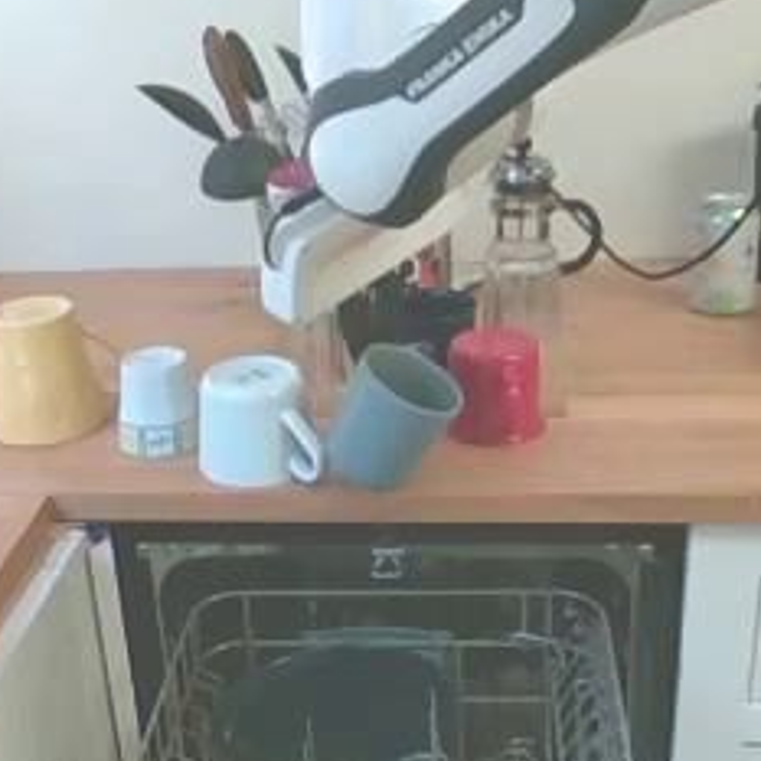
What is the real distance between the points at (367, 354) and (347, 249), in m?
0.117
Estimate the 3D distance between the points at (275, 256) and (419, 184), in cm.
18.2
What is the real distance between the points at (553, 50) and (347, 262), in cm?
31.3
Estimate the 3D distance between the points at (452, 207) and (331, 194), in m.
0.246
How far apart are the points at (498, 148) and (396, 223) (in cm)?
8.5
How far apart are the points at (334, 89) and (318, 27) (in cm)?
9.8
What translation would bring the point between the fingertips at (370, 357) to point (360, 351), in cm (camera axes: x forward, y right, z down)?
-2.3, -1.0, -0.4
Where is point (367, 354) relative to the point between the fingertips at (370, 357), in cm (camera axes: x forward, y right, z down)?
-2.7, -0.5, -0.1
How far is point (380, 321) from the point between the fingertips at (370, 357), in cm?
3.7
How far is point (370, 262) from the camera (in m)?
0.979
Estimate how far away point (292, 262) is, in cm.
91.9
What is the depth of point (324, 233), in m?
0.926
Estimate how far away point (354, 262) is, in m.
0.966
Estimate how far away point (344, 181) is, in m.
0.782
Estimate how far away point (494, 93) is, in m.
0.700
